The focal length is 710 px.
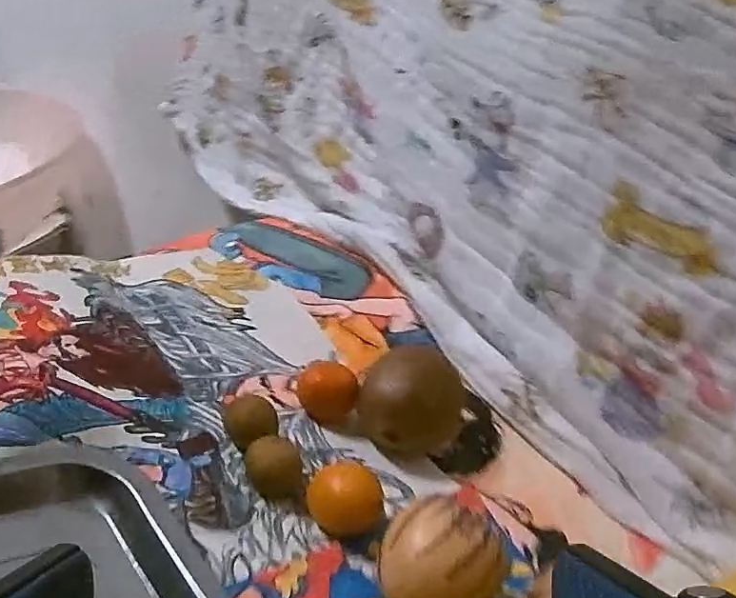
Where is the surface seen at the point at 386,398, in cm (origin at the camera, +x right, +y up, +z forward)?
(1.0, -5.1, 36.8)

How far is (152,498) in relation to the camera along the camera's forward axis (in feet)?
0.914

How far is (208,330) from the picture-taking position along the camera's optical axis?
0.421m

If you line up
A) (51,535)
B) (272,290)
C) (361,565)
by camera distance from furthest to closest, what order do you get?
1. (272,290)
2. (361,565)
3. (51,535)

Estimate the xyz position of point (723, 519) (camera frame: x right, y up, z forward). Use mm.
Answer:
(198, -115, 344)

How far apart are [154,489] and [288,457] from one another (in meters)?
0.066

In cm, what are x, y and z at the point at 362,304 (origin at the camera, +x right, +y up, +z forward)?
(-0.4, -0.3, 48.3)

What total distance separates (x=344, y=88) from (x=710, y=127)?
0.959ft

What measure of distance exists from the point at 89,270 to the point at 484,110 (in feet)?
0.879

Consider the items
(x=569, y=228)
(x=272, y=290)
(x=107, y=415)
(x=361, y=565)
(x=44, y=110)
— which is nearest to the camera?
(x=361, y=565)

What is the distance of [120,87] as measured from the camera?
0.911 m

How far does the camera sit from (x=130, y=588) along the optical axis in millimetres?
249

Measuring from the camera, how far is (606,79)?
14.58 inches

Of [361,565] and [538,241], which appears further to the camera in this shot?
[538,241]

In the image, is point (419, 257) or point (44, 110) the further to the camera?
point (44, 110)

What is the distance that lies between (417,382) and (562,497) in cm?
10.9

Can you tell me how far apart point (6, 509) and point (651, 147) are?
14.14 inches

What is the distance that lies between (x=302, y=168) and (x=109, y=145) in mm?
502

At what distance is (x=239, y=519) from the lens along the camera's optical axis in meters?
0.304

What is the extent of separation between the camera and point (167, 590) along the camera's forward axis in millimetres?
250

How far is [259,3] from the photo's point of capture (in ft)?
1.989

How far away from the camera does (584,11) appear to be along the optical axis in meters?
0.375

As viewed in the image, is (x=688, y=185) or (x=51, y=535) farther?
(x=688, y=185)
